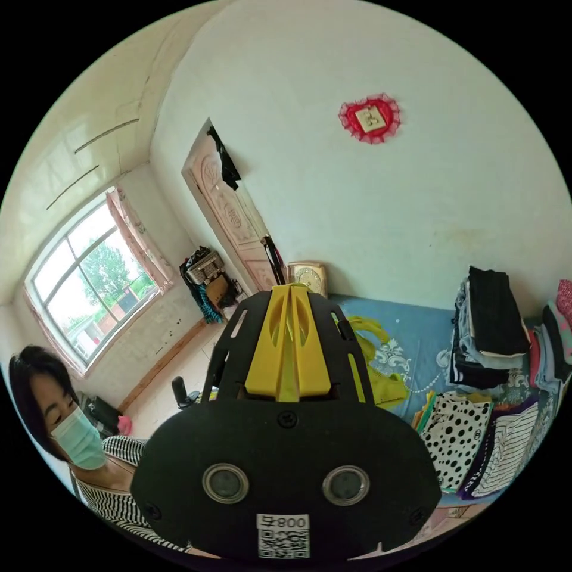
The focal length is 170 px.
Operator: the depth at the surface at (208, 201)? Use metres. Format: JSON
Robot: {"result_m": 2.33}
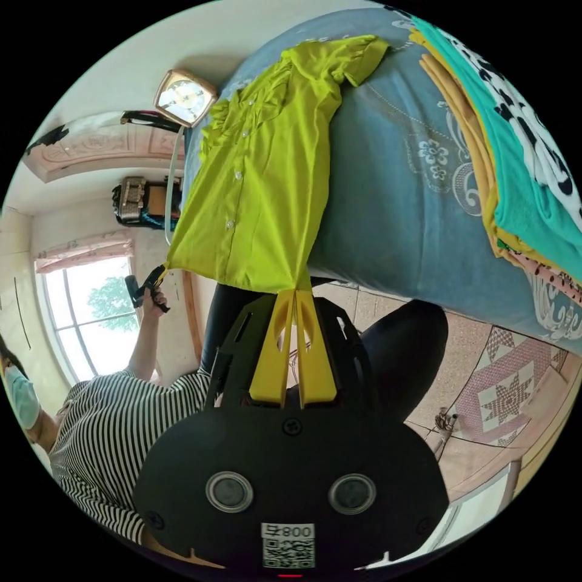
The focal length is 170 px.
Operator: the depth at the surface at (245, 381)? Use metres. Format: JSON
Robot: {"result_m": 0.06}
